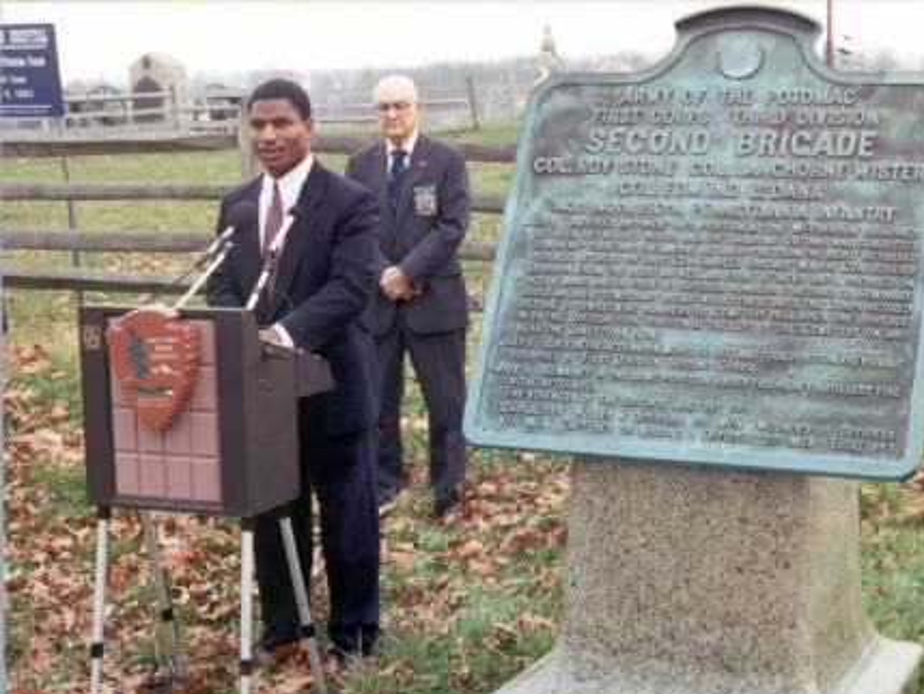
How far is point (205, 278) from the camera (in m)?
4.863
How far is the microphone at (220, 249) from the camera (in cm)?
513.7
